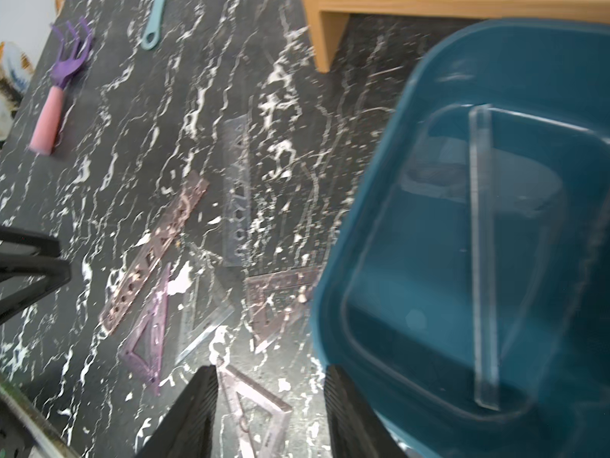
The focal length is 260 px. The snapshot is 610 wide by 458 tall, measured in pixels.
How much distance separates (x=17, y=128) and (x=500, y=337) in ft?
2.384

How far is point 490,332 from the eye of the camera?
20.5 centimetres

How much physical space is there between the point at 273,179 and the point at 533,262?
220 mm

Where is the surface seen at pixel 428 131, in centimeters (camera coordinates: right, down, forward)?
(10.5, -7.9, 24.0)

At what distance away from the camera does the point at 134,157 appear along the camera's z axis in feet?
1.053

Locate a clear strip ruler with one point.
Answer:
(485, 254)

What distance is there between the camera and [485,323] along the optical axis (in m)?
0.207

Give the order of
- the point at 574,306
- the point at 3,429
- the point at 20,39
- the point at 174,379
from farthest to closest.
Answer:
the point at 20,39 > the point at 3,429 > the point at 174,379 > the point at 574,306

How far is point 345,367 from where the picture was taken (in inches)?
7.32

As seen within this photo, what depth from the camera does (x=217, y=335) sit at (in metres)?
0.252

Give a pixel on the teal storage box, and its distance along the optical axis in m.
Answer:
(351, 277), 0.228 m

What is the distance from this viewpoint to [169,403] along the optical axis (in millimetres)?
248

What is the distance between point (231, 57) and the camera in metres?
0.314

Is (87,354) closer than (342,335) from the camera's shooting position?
No

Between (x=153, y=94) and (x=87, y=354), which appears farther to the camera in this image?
(x=153, y=94)

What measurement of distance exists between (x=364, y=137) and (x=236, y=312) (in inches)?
8.07

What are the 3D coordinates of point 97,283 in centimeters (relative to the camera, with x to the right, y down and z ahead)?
(-26.8, 6.5, 29.7)

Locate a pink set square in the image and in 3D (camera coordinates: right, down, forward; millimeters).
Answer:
(260, 399), at (-43, 148, 232)

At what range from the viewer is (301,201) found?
260 mm

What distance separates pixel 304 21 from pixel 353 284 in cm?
28.0
